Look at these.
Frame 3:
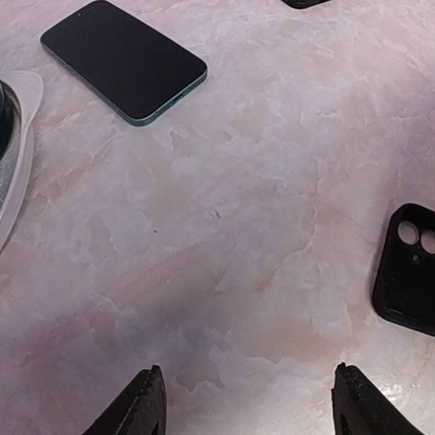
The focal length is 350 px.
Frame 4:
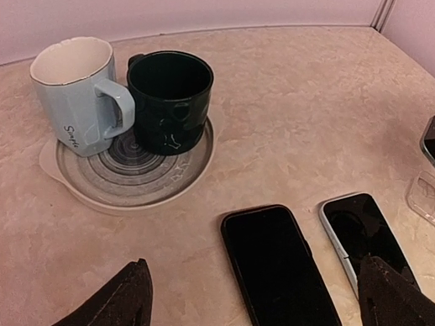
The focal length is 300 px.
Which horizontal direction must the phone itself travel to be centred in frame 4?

Left

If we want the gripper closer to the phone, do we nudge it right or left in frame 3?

Left

